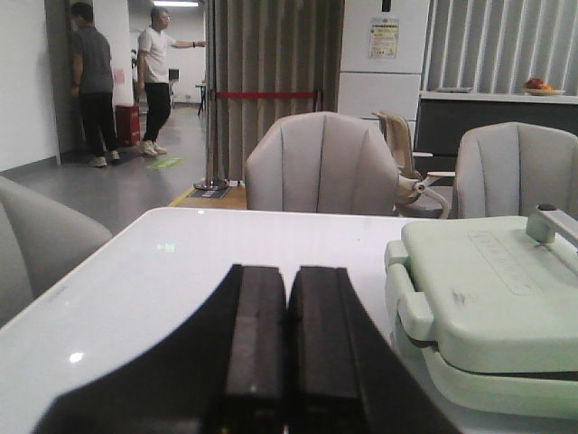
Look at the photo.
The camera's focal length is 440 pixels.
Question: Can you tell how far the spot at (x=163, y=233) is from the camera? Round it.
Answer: Looks like 0.81 meters.

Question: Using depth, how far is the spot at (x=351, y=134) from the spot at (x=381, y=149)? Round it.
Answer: About 0.11 meters apart.

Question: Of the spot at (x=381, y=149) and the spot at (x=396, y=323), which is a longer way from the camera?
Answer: The spot at (x=381, y=149), by depth.

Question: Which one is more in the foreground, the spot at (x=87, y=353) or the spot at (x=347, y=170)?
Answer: The spot at (x=87, y=353) sits closer.

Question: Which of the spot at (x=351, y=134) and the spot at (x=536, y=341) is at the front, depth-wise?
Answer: The spot at (x=536, y=341) is nearer.

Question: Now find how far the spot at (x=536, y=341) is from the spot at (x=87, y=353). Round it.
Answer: About 0.42 meters apart.

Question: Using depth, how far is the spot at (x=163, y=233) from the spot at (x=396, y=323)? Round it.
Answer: Estimated: 0.50 meters.

